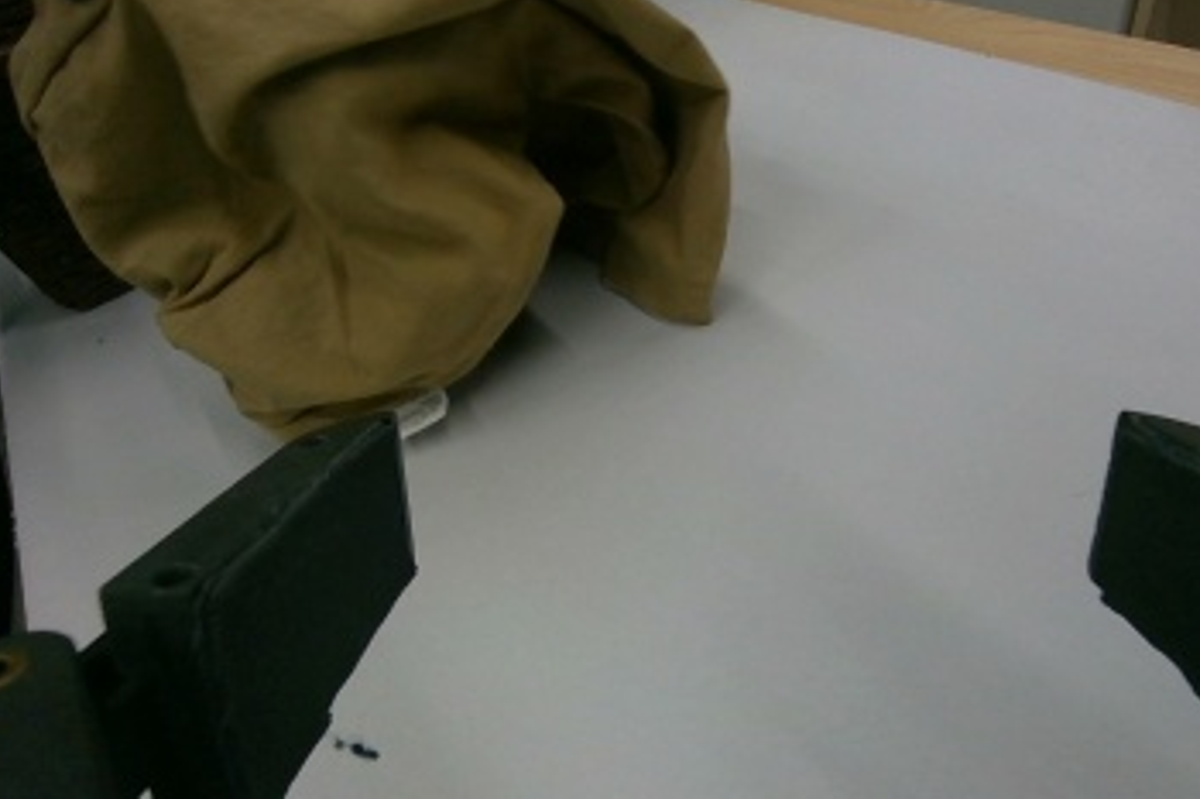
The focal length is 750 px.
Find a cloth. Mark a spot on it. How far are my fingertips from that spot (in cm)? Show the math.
Where the fingertips would meet: pixel (739, 430), depth ≈ 11.2 cm
Cloth: pixel (351, 145), depth ≈ 22.1 cm
Forward = object depth - fingertip depth = 22.1 - 11.2 = 10.9 cm
Right of the fingertips ≈ -10.7 cm
Down from the fingertips ≈ -7.8 cm
Distance = √(forward² + right² + down²) = √(10.9² + (-10.7)² + (-7.8)²) = 17.2 cm
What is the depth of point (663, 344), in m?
0.292
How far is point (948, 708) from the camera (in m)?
0.182
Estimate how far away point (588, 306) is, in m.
0.317
